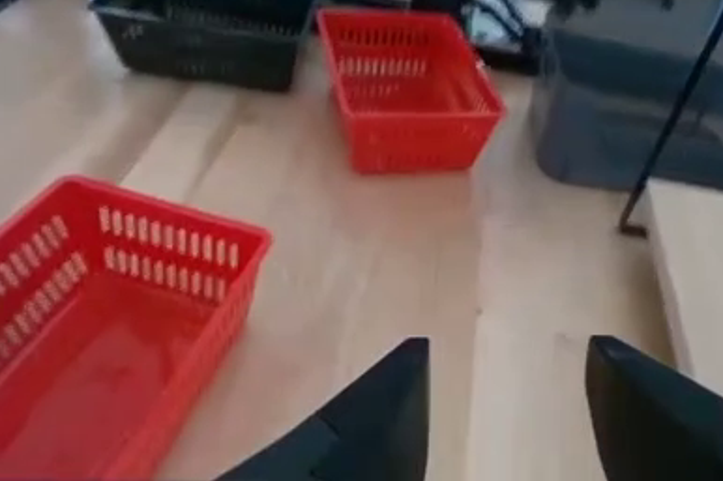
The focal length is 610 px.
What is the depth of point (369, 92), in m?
0.501
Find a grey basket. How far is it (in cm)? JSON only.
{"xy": [722, 146], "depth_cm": 41.5}
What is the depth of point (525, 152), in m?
0.478
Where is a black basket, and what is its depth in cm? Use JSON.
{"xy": [231, 12], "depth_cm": 52.5}
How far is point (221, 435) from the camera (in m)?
0.275
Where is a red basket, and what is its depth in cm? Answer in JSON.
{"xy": [27, 380], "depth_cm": 27.7}
